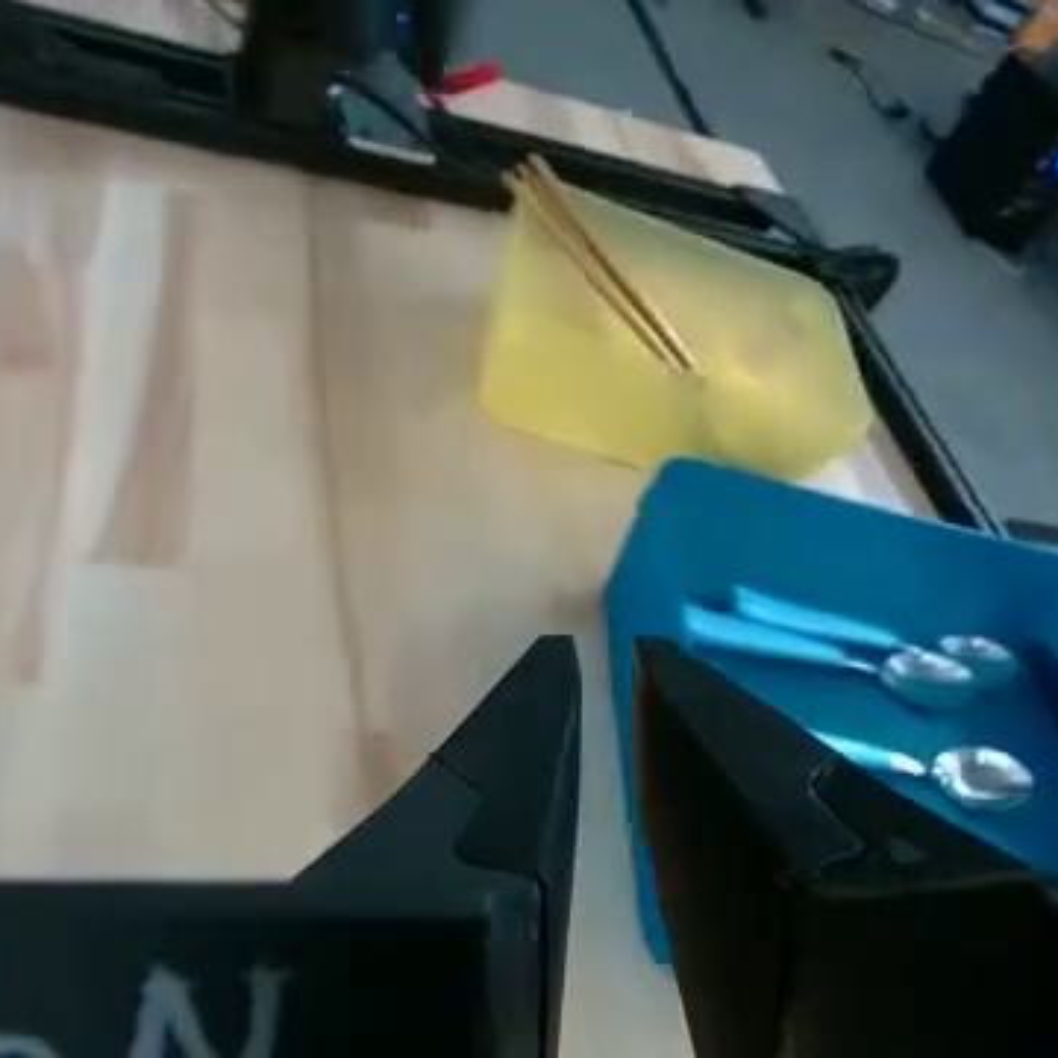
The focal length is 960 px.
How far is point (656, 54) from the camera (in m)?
3.335
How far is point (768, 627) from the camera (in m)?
0.420
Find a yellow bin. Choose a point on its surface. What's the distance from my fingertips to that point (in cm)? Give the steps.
Where the fingertips would meet: pixel (627, 683), depth ≈ 10.9 cm
Yellow bin: pixel (768, 412), depth ≈ 44.7 cm
Forward = object depth − fingertip depth = 44.7 − 10.9 = 33.8 cm
Right of the fingertips ≈ 9.9 cm
Down from the fingertips ≈ -6.8 cm
Distance = √(forward² + right² + down²) = √(33.8² + 9.9² + (-6.8)²) = 35.9 cm
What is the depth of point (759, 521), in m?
0.405
